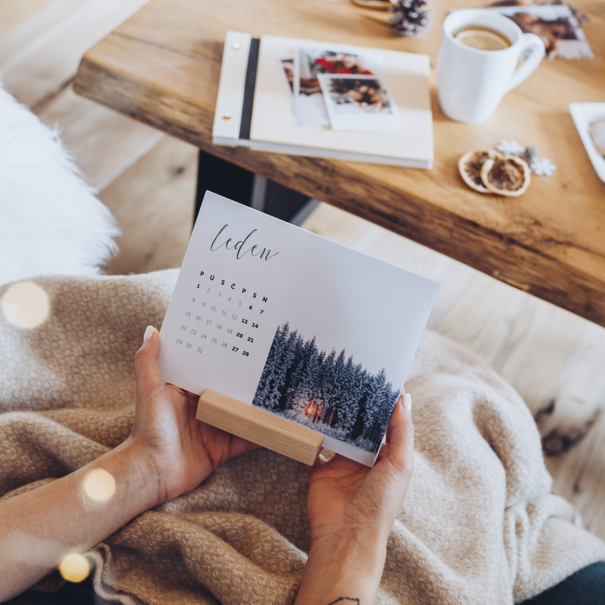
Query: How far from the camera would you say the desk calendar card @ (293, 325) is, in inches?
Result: 25.6 in
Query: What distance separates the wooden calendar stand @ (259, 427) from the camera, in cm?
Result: 66.2 cm
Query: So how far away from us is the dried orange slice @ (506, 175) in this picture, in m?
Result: 0.795 m
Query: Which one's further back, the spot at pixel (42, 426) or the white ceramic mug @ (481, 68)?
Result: the white ceramic mug @ (481, 68)
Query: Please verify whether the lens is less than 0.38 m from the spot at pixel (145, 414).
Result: no
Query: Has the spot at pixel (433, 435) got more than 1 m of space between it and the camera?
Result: no
